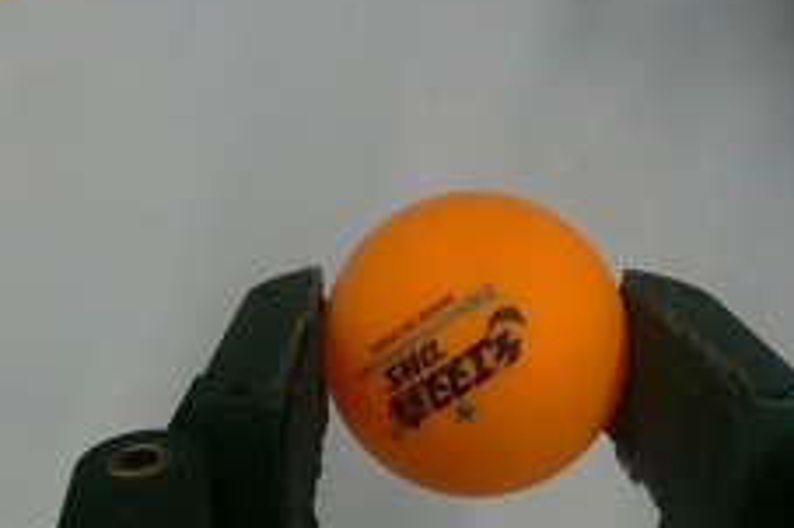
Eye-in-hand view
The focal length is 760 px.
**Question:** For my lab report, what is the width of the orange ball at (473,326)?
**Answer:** 34 millimetres

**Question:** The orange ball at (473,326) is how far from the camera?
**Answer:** 77 millimetres

